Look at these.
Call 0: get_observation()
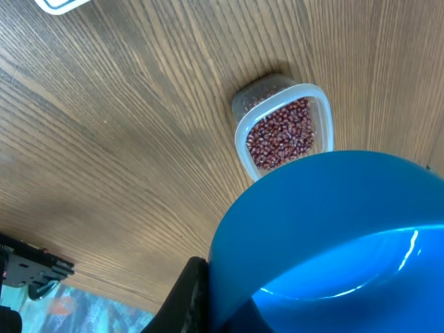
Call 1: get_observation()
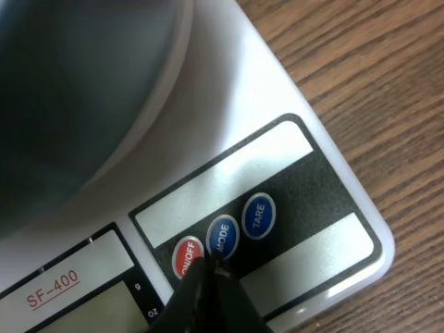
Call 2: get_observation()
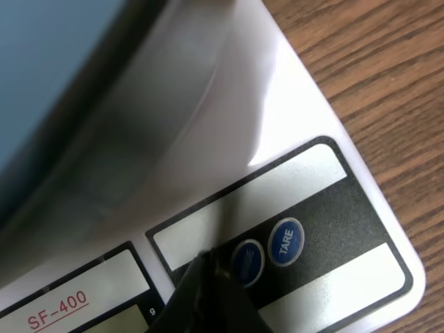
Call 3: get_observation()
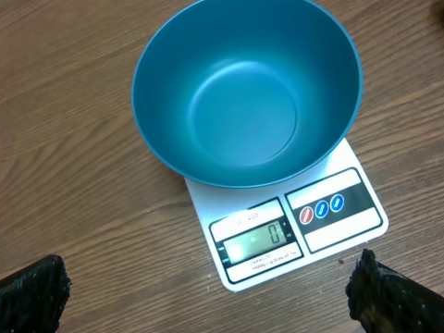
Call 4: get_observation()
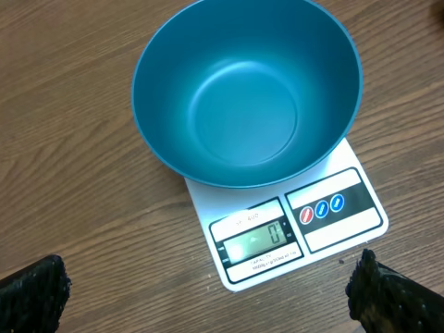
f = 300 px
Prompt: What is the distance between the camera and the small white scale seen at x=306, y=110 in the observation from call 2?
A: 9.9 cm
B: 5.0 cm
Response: A

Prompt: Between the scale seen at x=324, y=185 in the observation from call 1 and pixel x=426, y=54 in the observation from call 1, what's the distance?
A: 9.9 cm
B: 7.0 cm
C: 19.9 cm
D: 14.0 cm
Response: B

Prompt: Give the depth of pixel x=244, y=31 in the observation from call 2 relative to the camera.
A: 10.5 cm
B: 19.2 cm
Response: A

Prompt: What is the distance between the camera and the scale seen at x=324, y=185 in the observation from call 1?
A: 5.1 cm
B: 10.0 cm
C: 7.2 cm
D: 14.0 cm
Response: B

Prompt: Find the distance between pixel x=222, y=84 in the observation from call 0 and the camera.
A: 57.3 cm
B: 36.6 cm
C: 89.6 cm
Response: B

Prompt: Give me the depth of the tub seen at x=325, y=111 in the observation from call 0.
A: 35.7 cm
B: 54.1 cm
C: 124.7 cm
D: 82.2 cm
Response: A

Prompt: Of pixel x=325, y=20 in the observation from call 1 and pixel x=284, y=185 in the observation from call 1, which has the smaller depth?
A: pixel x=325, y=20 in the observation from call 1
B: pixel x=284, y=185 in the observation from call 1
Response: B

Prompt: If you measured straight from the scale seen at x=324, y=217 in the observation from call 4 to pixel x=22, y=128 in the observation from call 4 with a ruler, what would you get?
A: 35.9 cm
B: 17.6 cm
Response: A

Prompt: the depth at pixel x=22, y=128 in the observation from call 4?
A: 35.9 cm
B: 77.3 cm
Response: A

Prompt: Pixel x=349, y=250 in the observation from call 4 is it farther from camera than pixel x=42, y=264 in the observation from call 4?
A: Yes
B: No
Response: A

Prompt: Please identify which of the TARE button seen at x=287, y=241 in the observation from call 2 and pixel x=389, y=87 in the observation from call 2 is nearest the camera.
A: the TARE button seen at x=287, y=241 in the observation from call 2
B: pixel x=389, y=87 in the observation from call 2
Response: A

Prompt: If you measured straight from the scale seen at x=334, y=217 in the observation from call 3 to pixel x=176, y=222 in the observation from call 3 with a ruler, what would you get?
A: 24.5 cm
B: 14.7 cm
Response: B

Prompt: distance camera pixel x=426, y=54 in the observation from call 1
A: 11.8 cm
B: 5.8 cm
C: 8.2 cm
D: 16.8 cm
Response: A

